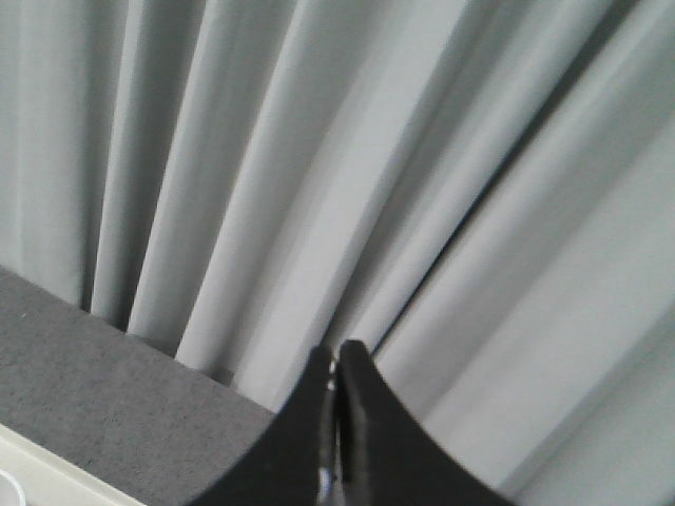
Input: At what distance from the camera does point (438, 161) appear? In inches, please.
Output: 23 inches.
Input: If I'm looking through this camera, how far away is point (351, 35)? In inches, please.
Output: 21 inches.
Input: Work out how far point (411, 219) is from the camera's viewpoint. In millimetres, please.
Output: 593 millimetres.
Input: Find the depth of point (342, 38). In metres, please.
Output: 0.53 metres.
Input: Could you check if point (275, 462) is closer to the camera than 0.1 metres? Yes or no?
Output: Yes.
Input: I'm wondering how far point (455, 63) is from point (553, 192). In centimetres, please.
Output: 16 centimetres.
